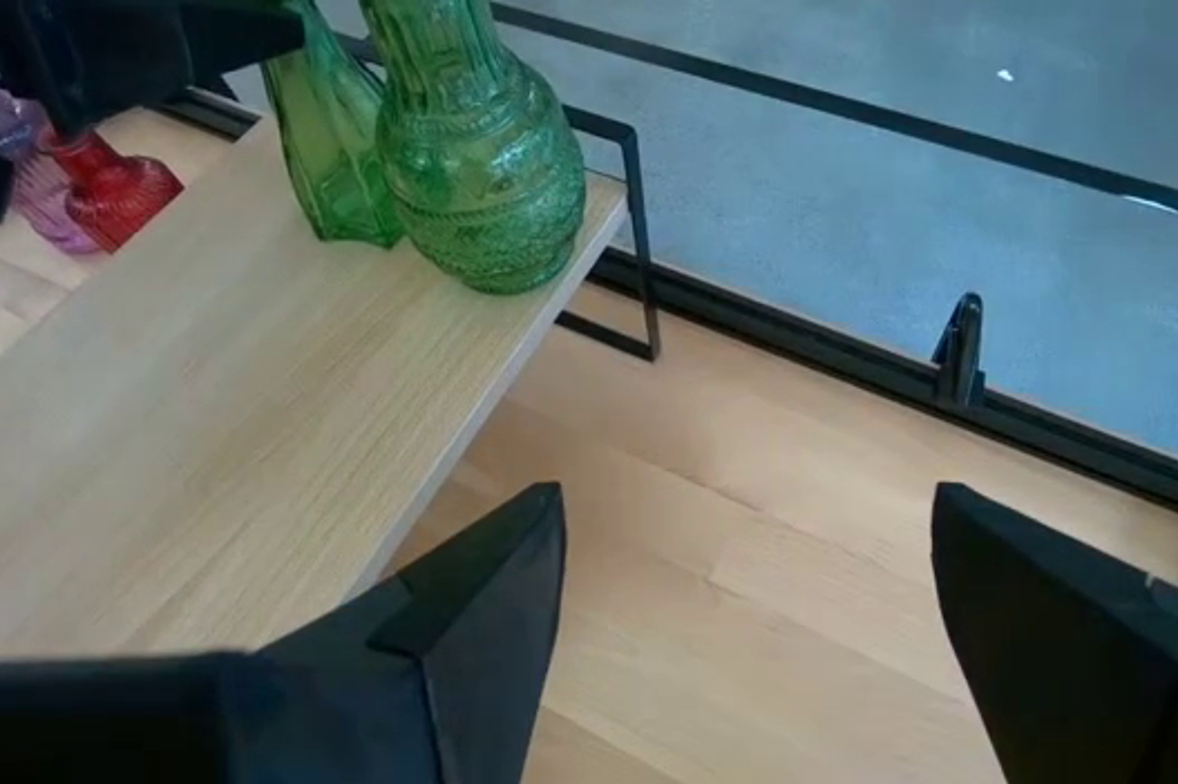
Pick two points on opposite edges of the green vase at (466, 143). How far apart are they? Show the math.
Physical size ≈ 6.8 cm
Opposite edges: (380, 152), (574, 132)
Size in the image = √((574 - 380)² + (152 - 132)²) = 195 px
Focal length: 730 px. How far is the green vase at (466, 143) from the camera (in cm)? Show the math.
Distance from the camera = focal length · physical size / size in the image = 730 · 6.8 / 195 = 25.5 cm
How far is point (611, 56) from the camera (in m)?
1.941
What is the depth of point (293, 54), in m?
0.253
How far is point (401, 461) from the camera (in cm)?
26.9
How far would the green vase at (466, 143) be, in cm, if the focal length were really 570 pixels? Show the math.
Distance from the camera = focal length · physical size / size in the image = 570 · 6.8 / 195 = 19.9 cm
